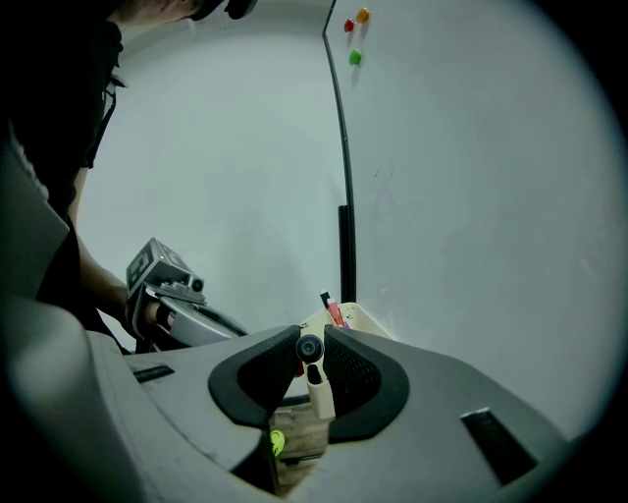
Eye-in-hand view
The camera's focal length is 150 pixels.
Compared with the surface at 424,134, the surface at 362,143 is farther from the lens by 3.6 inches.
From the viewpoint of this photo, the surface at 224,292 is 23.9 inches away.
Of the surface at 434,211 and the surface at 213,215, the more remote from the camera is the surface at 213,215.
